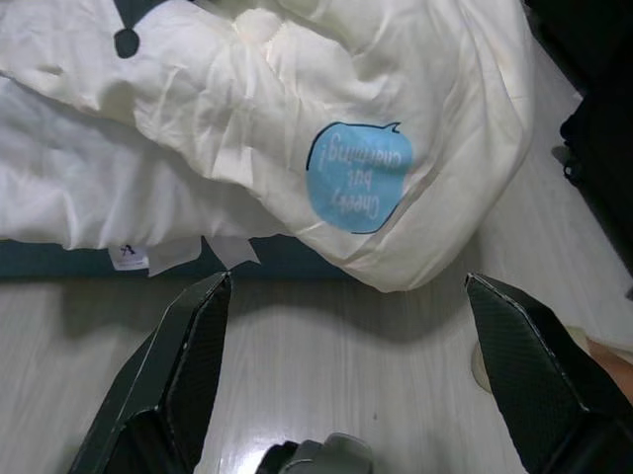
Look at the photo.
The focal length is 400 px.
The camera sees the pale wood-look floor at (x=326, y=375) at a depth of 22 inches.
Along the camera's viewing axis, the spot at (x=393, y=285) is 14 inches out.
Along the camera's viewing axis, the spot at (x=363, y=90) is 11 inches out.
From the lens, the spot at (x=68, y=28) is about 11 inches away.
